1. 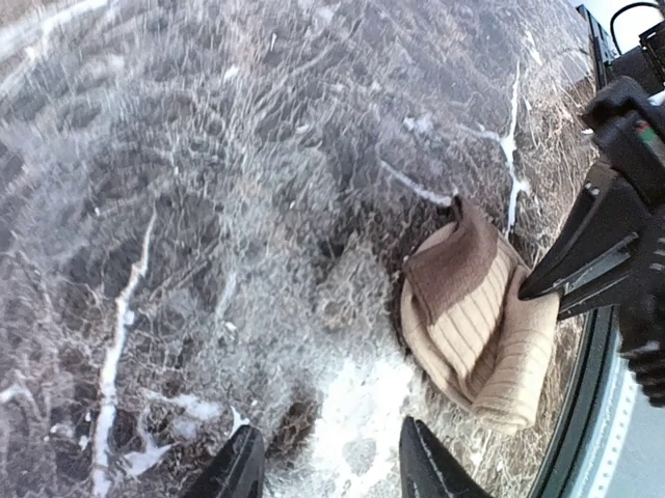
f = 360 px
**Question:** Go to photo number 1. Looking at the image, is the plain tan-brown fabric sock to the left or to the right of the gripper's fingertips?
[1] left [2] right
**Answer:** [2] right

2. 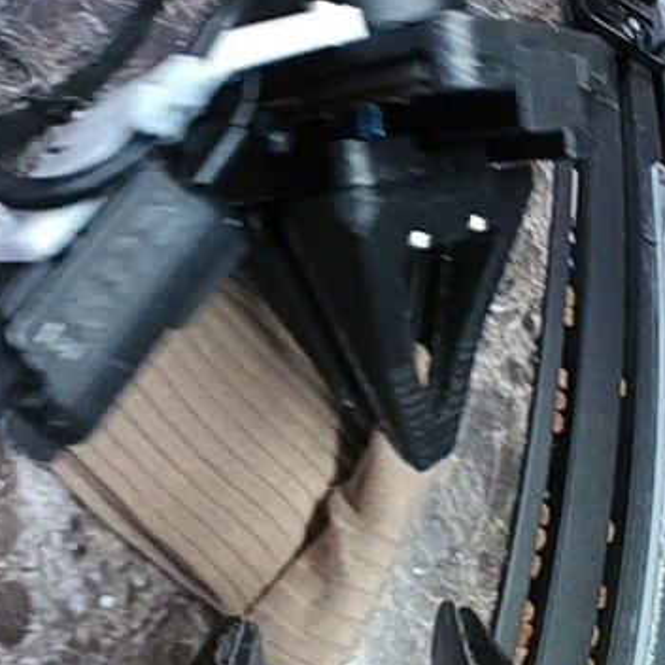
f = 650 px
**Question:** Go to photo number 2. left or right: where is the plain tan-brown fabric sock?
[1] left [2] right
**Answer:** [1] left

